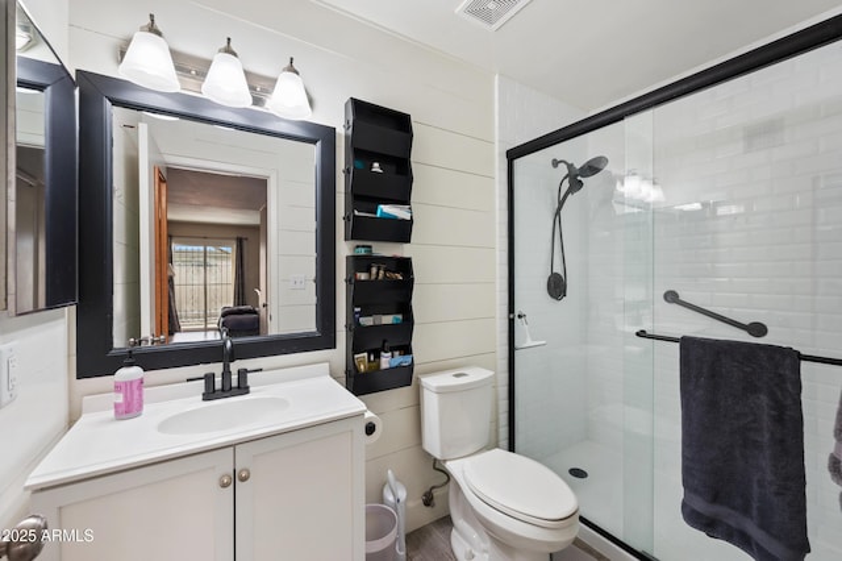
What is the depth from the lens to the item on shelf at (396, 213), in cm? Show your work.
Edge pixels: (376, 210), (411, 213)
True span across the line of sight ~ 16.3 cm
Span in pixels = sqrt((411 - 376)**2 + (213 - 210)**2) = 35 px
Focal length ~ 340 px
Distance from the camera = focal length * true span / span in pixels = 340 * 16.3 / 35 = 158.3 cm
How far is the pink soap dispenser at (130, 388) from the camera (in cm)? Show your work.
Edge pixels: (129, 348), (129, 419)
True span across the line of sight ~ 21.8 cm
Span in pixels = 419 - 348 = 71 px
Distance from the camera = focal length * true span / span in pixels = 340 * 21.8 / 71 = 104.4 cm
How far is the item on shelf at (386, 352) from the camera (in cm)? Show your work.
Edge pixels: (385, 339), (385, 369)
True span across the line of sight ~ 13.6 cm
Span in pixels = 369 - 339 = 30 px
Distance from the camera = focal length * true span / span in pixels = 340 * 13.6 / 30 = 154.1 cm
